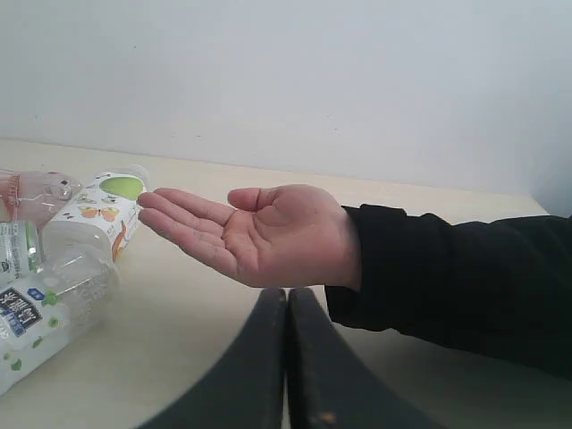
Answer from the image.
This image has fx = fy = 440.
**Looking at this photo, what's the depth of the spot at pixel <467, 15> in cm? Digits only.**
58.9

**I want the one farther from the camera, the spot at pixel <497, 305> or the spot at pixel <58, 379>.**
spot at pixel <58, 379>

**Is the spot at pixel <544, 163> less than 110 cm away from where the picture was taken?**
yes

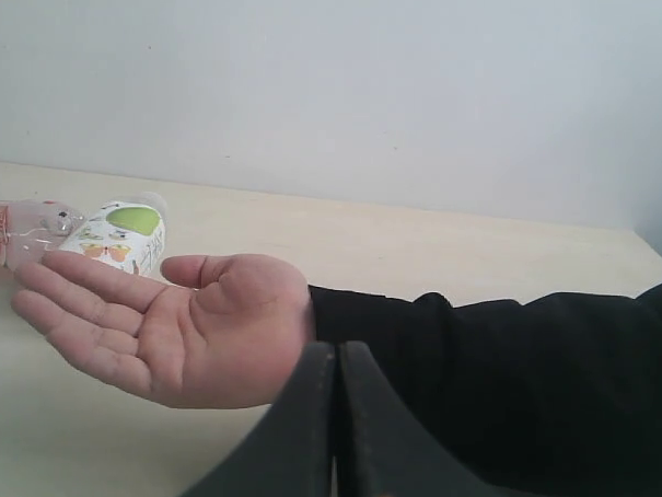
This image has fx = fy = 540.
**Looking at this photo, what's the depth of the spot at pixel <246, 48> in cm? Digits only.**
61.3

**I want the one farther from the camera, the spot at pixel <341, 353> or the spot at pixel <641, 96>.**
spot at pixel <641, 96>

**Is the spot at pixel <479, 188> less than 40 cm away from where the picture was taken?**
no

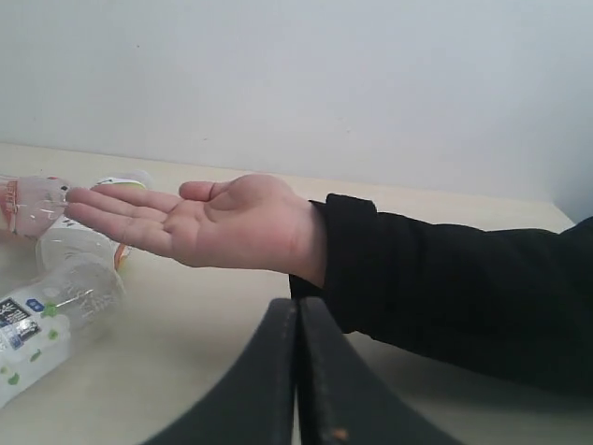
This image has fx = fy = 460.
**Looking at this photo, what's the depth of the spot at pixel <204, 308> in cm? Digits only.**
42.7

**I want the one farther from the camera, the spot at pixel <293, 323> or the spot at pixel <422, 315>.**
spot at pixel <422, 315>

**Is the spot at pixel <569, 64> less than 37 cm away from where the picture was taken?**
no

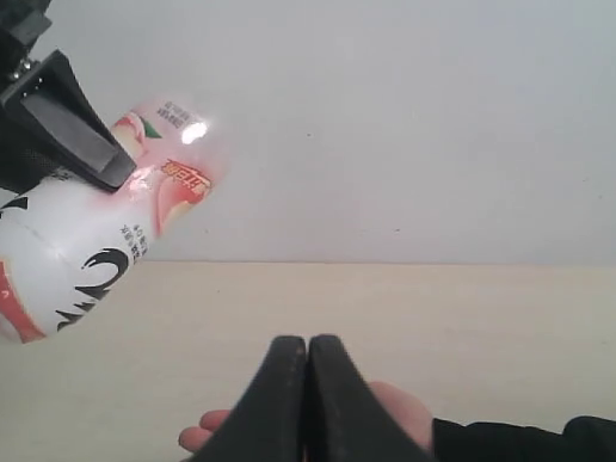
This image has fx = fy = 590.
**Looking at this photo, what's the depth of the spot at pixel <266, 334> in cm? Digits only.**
60.6

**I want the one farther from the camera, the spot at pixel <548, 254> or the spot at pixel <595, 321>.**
spot at pixel <548, 254>

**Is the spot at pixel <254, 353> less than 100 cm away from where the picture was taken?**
yes

